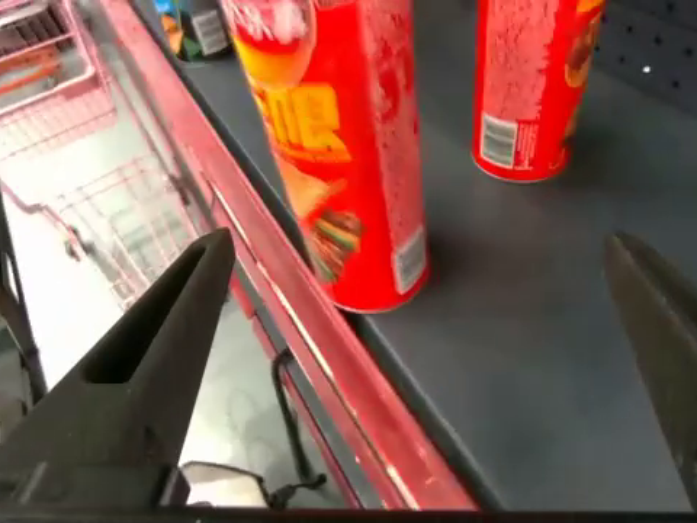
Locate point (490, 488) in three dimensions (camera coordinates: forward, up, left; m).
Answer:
(0.194, -0.094, -0.059)

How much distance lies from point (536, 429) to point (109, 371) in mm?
182

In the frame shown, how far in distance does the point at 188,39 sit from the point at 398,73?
358 millimetres

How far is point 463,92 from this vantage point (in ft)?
1.266

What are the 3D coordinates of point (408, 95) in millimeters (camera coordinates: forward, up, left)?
(178, 62, -23)

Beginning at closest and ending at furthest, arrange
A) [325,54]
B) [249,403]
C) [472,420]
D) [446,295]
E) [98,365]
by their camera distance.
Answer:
[98,365], [325,54], [472,420], [446,295], [249,403]

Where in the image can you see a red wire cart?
(44, 131)

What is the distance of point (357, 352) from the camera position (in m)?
0.249

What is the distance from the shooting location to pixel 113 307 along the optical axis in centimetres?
149.5

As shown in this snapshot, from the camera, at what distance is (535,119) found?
27.5 centimetres

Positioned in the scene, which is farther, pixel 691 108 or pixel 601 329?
pixel 691 108

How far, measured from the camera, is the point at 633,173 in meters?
0.300

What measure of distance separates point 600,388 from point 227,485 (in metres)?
0.847

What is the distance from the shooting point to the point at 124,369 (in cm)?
8.9

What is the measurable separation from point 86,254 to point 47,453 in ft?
5.748

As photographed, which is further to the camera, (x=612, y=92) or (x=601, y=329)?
(x=612, y=92)

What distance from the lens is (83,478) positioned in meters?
0.067

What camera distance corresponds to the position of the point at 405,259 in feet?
0.776
